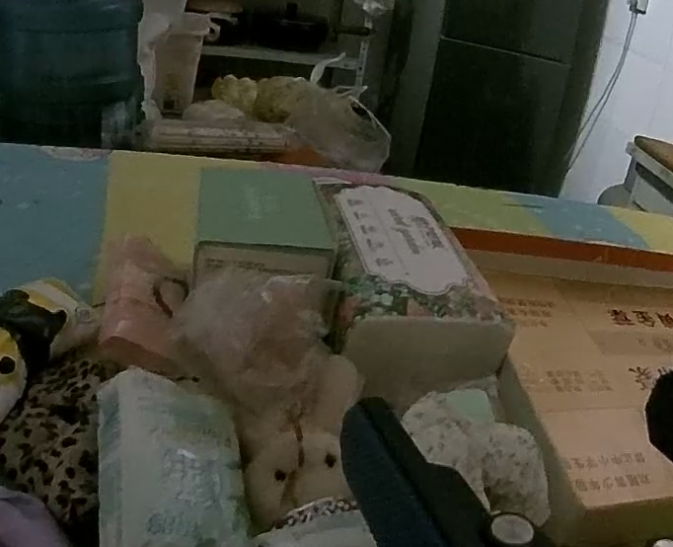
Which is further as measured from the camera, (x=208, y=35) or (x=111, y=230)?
(x=208, y=35)

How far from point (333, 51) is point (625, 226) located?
1.623 metres

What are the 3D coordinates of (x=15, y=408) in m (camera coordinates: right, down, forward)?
(-0.128, 0.058, 0.218)

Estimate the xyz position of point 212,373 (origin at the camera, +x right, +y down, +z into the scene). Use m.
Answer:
(-0.046, 0.038, 0.226)

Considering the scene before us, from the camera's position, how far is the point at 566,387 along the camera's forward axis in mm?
326

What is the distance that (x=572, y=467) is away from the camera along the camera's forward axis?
0.900ft

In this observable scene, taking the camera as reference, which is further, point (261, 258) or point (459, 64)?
point (459, 64)

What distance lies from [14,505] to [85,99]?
89.7cm

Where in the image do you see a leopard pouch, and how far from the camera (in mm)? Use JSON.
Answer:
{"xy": [49, 437], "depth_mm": 207}

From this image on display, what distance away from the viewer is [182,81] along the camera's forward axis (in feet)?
4.601

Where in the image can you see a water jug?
(63, 57)

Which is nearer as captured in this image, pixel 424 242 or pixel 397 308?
pixel 397 308

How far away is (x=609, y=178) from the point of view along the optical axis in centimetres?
208.9

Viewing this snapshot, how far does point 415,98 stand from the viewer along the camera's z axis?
2.029 metres

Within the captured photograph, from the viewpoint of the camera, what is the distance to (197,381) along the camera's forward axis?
23.6 cm

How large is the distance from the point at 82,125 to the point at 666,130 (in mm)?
1807

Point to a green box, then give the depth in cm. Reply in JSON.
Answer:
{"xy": [261, 226], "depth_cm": 28.1}

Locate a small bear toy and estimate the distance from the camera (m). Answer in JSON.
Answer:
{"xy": [295, 458], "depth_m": 0.210}

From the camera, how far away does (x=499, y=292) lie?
1.302 feet

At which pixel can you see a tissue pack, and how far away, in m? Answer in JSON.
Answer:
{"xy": [170, 483], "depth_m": 0.179}

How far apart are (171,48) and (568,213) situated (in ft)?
3.536

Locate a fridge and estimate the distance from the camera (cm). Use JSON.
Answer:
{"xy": [493, 9], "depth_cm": 183.6}

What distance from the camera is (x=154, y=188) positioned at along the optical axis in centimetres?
43.9
